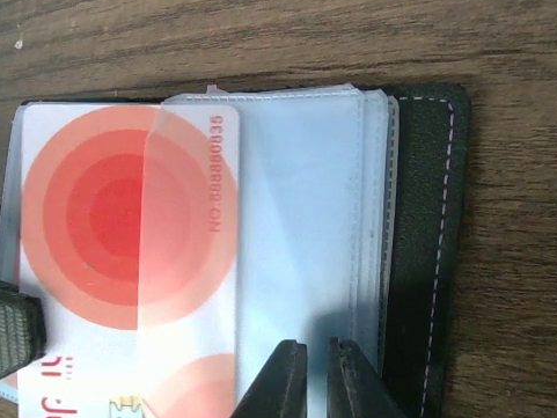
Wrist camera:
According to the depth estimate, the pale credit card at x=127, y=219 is 109 millimetres from the camera.
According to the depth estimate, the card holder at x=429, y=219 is 87 millimetres from the camera.
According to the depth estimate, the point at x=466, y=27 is 92 millimetres from the camera.
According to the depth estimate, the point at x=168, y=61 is 137 millimetres from the camera.
